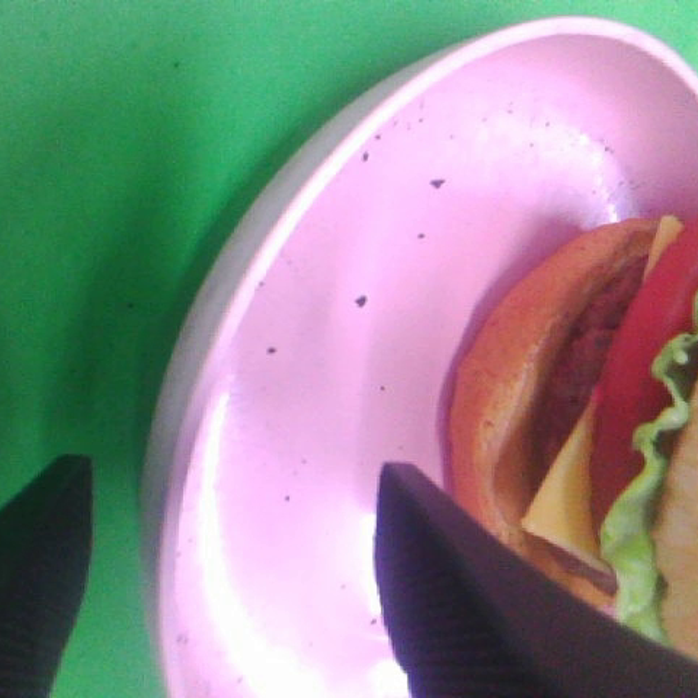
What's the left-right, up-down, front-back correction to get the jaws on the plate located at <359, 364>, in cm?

Right by 2.7 cm, up by 0.6 cm, forward by 4.6 cm.

